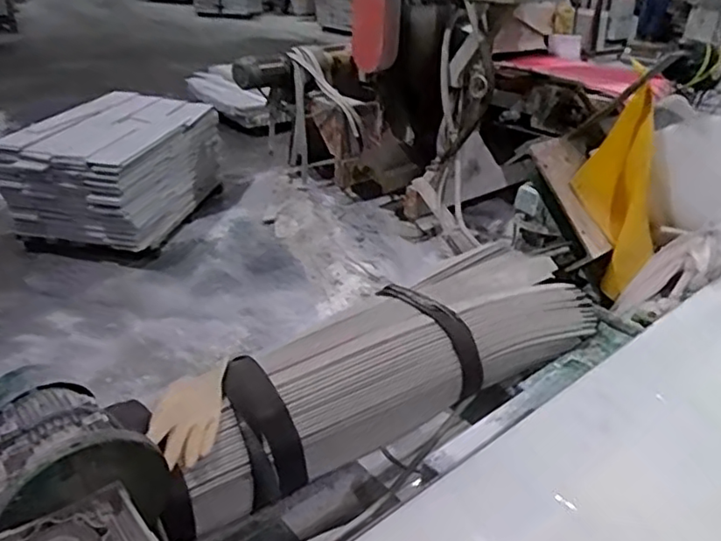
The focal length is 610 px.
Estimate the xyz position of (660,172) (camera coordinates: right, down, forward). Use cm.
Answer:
(66.4, -21.6, 135.9)

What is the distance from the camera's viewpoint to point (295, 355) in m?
1.098

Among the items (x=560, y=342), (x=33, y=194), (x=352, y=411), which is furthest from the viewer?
(x=33, y=194)

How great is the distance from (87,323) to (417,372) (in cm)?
167.1

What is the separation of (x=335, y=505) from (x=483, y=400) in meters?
0.358

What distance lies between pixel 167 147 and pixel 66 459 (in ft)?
7.631

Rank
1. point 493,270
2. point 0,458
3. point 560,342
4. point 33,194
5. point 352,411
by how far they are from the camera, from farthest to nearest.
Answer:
point 33,194 → point 493,270 → point 560,342 → point 352,411 → point 0,458

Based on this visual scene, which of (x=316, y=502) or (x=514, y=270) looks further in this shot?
(x=514, y=270)

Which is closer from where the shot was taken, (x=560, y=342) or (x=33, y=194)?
(x=560, y=342)

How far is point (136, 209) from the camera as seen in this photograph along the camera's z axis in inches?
103.06

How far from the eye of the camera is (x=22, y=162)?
8.101 feet

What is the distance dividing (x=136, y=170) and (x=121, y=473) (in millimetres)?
2077

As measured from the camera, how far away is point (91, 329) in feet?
7.505

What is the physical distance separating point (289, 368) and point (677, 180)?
0.947 metres

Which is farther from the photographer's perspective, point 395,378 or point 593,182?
point 593,182

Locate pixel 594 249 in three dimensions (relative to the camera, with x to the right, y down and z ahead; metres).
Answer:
(0.526, -0.046, 1.379)

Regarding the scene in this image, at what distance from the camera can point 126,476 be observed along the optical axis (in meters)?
0.733

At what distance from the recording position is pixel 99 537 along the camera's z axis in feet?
2.090

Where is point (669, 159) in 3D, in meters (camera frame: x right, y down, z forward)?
(0.682, -0.244, 1.352)

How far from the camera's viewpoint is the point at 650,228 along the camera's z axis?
1.372 m

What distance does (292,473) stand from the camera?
98.7 cm

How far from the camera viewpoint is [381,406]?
41.79 inches

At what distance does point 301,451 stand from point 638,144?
3.235 feet
